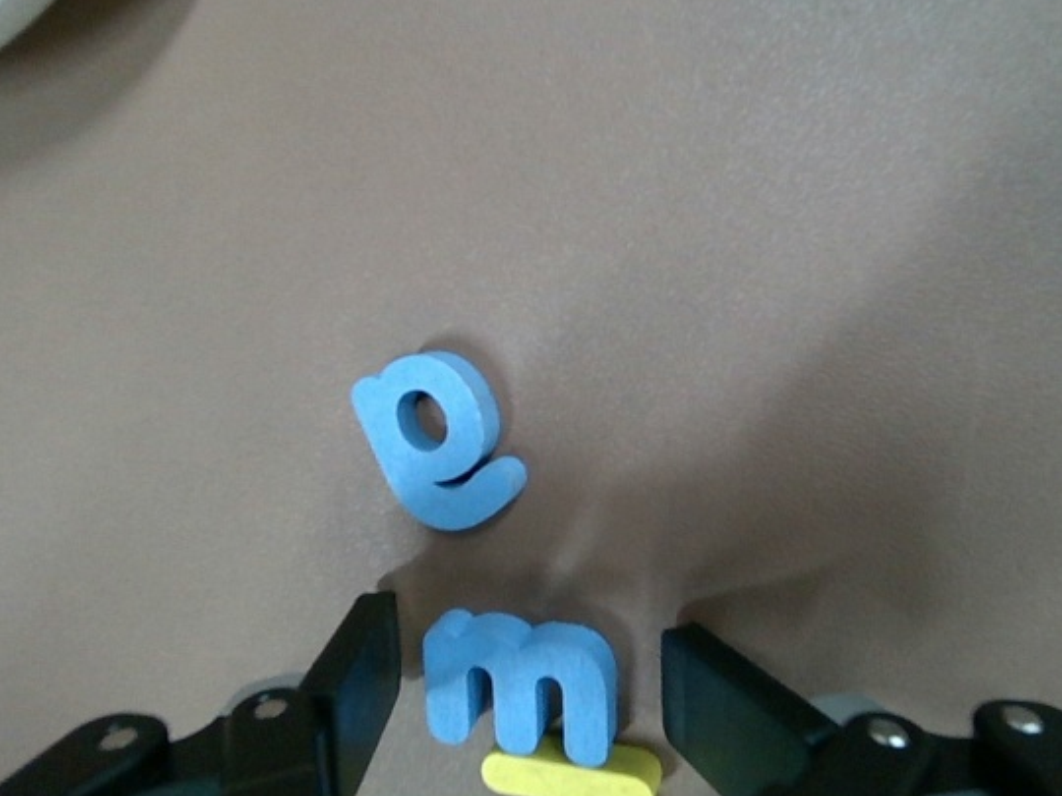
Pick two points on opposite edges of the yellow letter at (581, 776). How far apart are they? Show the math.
True size ≈ 3.4 cm
Opposite edges: (482, 776), (661, 776)
Size in pixels = 661 − 482 = 179 px
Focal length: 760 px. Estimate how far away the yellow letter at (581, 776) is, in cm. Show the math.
Distance from the camera = focal length × true size / size in pixels = 760 × 3.4 / 179 = 14.4 cm
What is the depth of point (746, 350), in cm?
12.8
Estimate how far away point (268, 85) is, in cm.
14.5
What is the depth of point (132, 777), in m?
0.099
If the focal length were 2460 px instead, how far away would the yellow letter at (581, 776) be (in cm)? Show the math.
Distance from the camera = focal length × true size / size in pixels = 2460 × 3.4 / 179 = 46.7 cm
